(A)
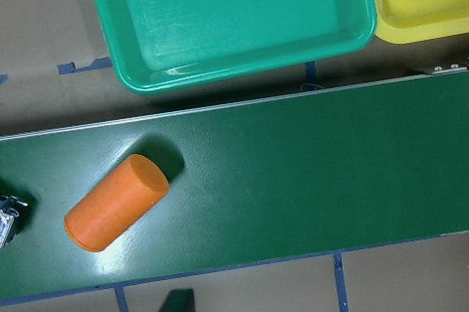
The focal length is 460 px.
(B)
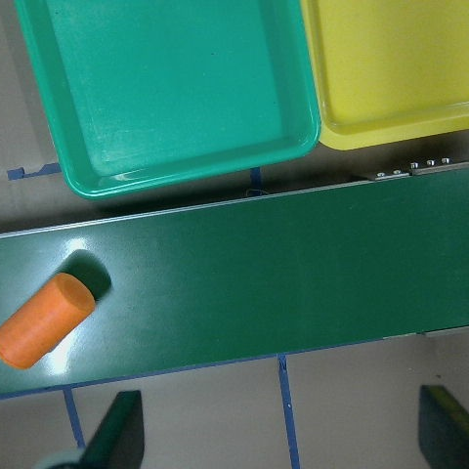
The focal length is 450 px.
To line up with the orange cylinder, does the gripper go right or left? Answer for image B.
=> Left
